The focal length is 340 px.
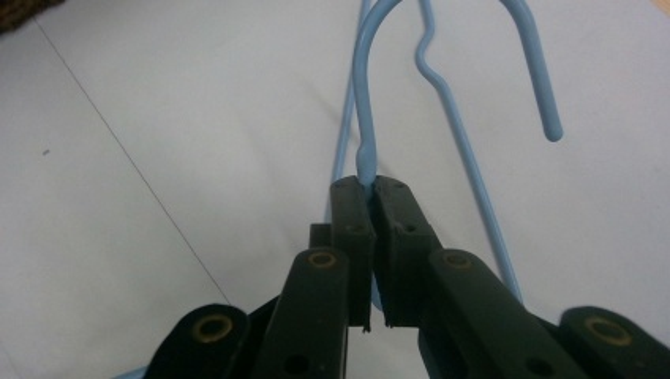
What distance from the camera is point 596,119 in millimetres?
189

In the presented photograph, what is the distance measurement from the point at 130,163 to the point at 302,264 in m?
0.149

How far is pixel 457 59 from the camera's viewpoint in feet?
0.639

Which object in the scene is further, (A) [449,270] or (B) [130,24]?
(B) [130,24]

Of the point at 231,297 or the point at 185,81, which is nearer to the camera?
the point at 231,297

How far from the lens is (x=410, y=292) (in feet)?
0.250

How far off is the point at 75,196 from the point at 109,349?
77 millimetres

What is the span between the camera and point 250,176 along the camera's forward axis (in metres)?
0.177

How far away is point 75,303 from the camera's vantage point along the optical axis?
16.2 cm

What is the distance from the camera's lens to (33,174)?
6.85 inches

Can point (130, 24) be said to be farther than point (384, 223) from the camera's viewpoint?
Yes

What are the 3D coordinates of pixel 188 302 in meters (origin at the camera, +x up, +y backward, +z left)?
(-0.054, -0.163, 0.070)

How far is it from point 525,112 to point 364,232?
0.158 metres

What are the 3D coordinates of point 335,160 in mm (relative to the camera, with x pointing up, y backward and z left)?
(15, -180, -1)

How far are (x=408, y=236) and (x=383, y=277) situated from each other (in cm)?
1.3

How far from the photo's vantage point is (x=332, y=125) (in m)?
0.184

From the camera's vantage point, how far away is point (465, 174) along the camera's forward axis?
0.181 meters
